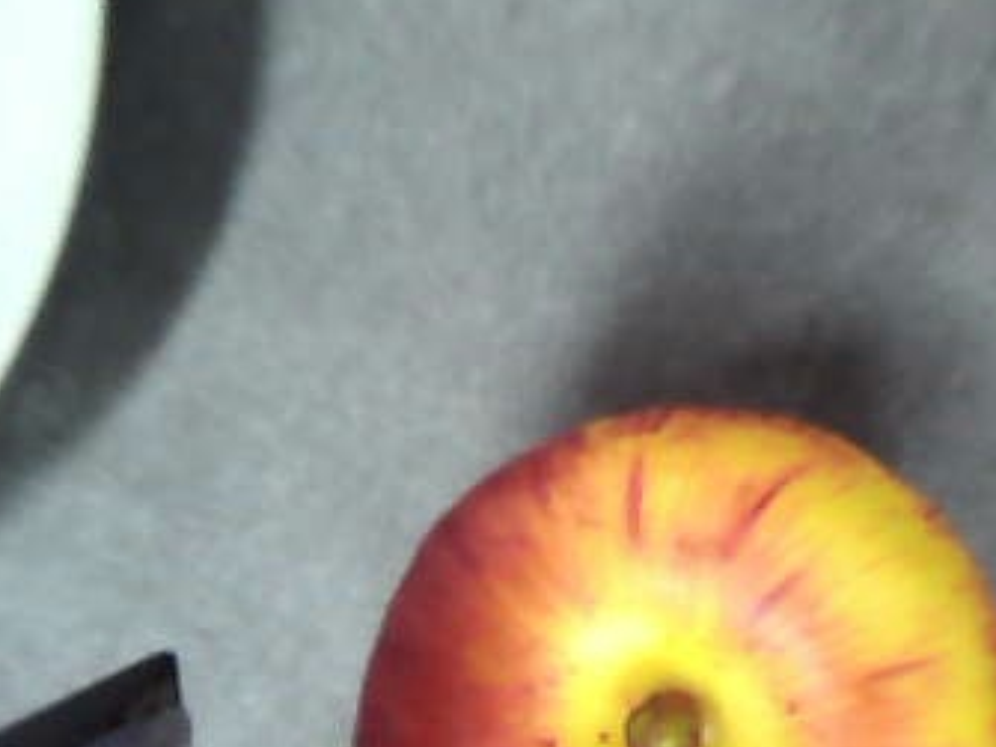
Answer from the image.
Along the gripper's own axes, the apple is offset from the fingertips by 0.3 cm to the right, 0.2 cm down and 0.4 cm back.
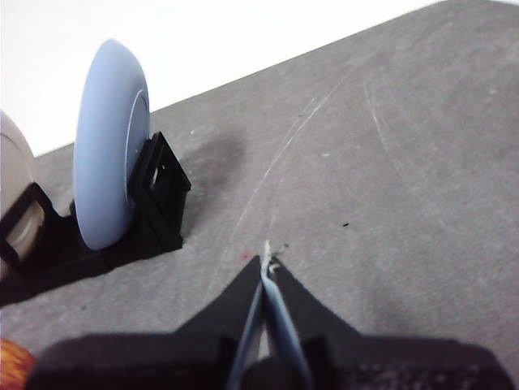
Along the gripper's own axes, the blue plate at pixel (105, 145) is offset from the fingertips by 12.0 cm to the left, 0.6 cm up and 15.5 cm forward.
